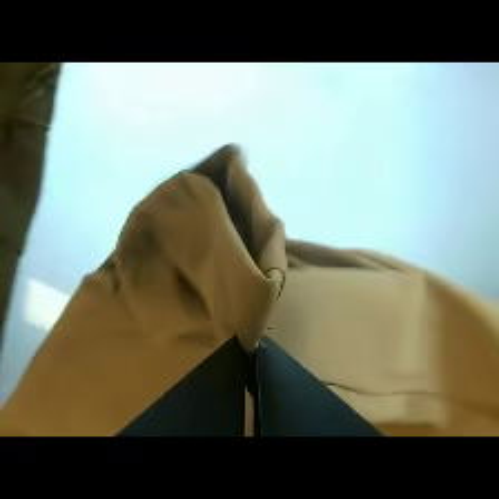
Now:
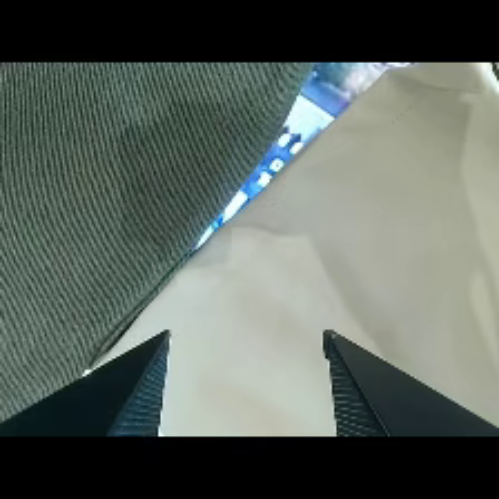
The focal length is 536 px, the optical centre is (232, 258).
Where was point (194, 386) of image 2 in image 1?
out of view
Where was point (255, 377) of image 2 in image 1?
out of view
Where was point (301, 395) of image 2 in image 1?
out of view
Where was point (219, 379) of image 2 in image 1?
out of view
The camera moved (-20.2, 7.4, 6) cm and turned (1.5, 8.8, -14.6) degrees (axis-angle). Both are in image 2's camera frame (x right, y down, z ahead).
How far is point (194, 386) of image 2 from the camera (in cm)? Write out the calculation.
Match in image 1: out of view, so can't triangulate
Estimated depth ≈ 26.7 cm
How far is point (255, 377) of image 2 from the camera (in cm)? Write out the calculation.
Match in image 1: out of view, so can't triangulate
Estimated depth ≈ 26.8 cm
